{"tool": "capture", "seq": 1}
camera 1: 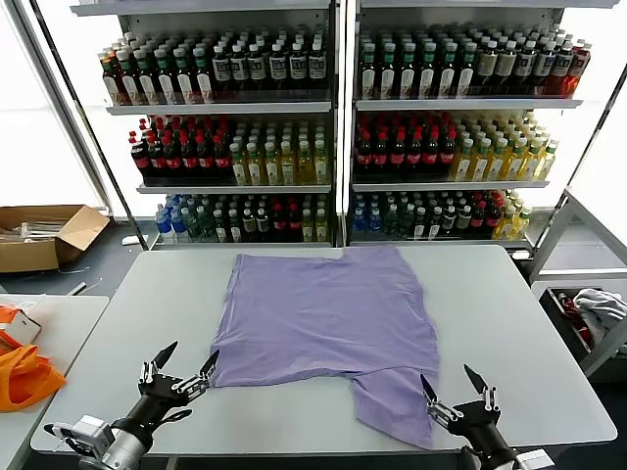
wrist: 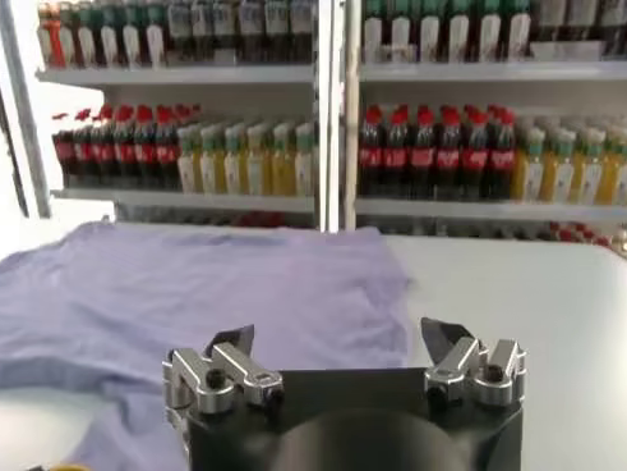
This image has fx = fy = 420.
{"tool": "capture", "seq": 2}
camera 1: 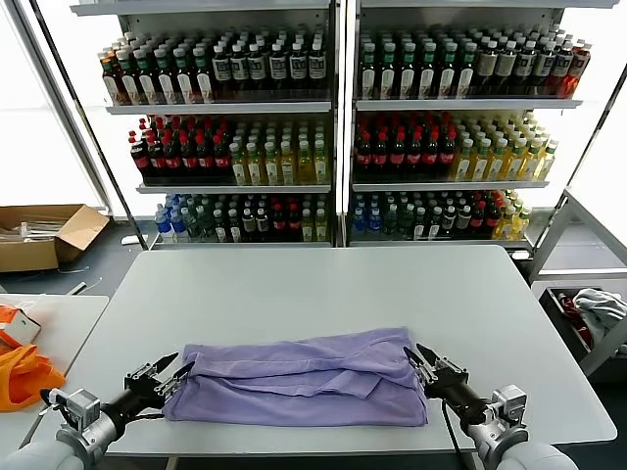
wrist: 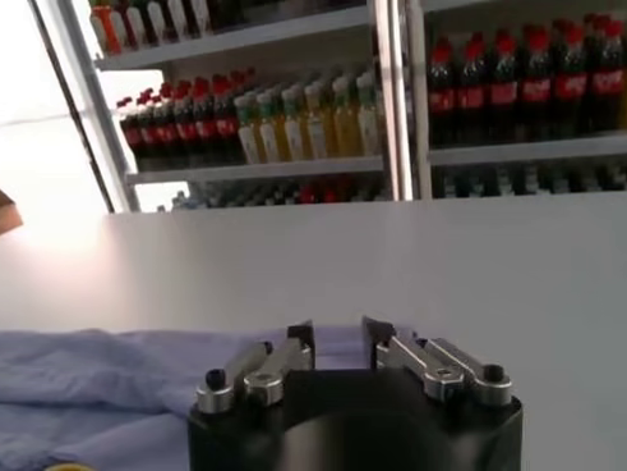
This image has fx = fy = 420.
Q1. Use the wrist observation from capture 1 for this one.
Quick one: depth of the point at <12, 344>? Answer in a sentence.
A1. The point at <12, 344> sits about 13.0 inches away.

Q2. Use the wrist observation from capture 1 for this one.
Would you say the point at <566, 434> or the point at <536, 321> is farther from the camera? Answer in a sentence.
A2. The point at <536, 321>, it's more distant.

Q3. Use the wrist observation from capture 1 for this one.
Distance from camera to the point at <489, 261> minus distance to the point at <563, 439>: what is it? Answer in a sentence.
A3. The gap is 7.2 inches.

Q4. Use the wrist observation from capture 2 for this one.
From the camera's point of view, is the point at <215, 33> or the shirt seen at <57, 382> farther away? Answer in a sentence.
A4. The point at <215, 33> sits farther back.

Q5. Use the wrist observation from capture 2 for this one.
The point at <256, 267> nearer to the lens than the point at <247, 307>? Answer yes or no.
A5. No.

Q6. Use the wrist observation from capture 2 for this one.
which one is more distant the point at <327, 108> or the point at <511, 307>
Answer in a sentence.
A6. The point at <327, 108> is deeper.

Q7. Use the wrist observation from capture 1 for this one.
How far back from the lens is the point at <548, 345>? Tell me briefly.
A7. Maybe 12.0 inches.

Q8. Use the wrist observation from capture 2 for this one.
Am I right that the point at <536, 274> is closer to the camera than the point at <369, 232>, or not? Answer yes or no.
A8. Yes.

